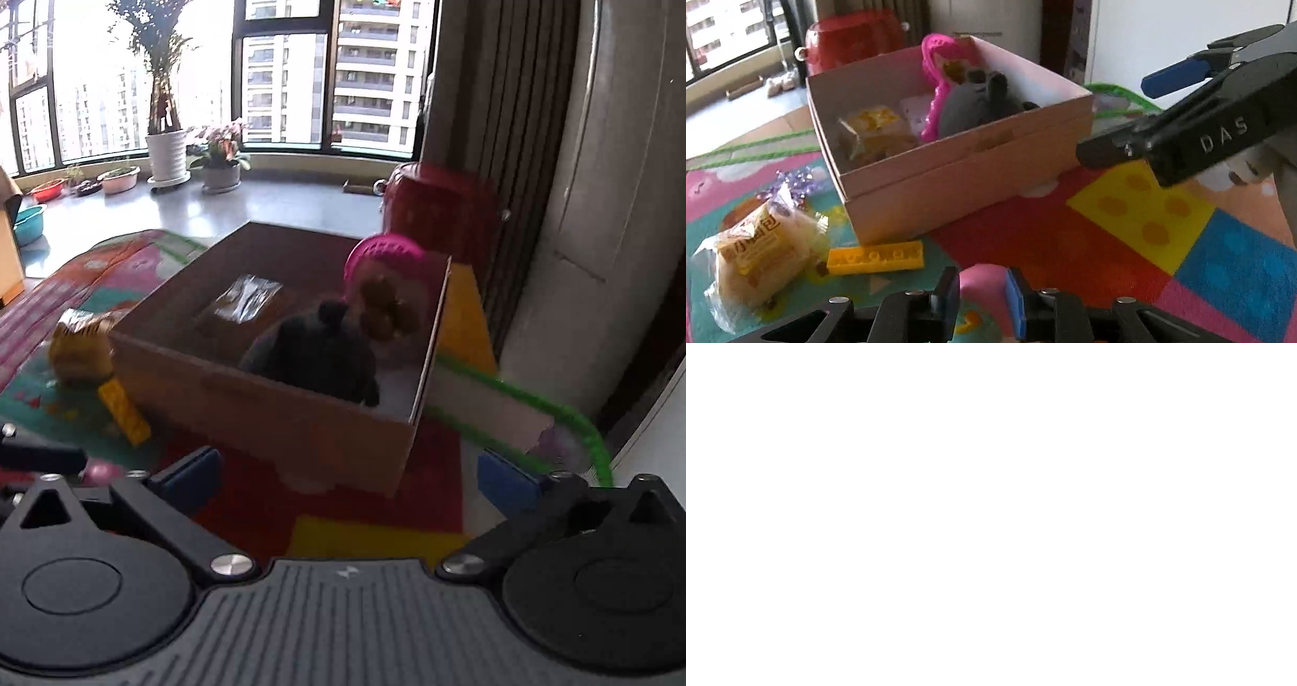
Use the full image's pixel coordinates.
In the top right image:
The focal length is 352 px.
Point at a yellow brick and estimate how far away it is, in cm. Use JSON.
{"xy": [875, 258], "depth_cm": 20.8}
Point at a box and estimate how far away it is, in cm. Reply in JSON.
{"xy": [960, 184], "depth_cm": 22.7}
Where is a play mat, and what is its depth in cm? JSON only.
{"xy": [1235, 272], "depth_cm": 19.5}
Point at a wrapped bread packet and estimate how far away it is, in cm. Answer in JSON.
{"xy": [760, 253], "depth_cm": 17.8}
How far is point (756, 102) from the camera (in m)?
1.754
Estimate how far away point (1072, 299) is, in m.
0.097
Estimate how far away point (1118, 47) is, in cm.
72.0
